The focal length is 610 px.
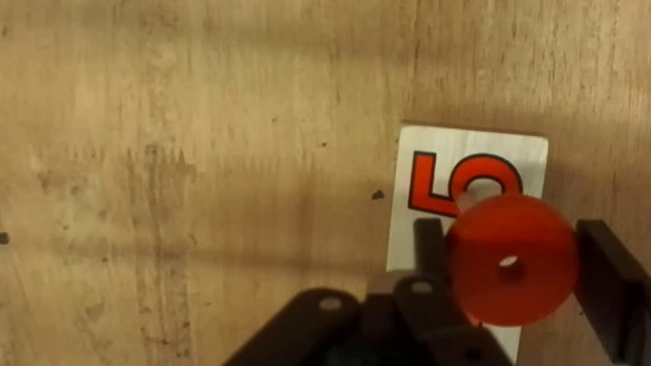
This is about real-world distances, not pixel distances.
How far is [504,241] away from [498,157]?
0.239 feet

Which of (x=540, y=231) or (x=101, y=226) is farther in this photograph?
(x=101, y=226)

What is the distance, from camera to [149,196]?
23.8 cm

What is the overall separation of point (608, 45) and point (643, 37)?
1.3cm

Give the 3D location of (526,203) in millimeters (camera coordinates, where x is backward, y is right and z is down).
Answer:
(-159, 54, 6)

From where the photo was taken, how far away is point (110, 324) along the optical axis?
0.253 metres

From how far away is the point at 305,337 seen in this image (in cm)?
10.9

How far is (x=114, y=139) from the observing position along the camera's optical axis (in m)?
0.235

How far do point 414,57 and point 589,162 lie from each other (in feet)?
0.253

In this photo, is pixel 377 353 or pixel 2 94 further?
pixel 2 94

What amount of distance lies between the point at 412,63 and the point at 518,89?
40 mm

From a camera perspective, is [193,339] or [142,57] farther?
[193,339]

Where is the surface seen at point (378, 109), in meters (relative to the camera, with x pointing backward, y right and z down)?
(-0.223, 0.019, -0.027)

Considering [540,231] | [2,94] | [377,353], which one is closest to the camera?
[377,353]

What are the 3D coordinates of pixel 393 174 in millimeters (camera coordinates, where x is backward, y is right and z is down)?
(-228, 26, -3)

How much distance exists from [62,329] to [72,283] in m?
0.020

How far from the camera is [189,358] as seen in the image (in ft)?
0.831

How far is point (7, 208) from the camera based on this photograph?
0.803 ft

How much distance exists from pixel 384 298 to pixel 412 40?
116mm

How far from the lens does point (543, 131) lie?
0.719 ft

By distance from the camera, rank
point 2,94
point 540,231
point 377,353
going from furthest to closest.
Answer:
point 2,94 > point 540,231 > point 377,353

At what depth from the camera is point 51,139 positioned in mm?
237

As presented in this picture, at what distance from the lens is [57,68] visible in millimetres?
230
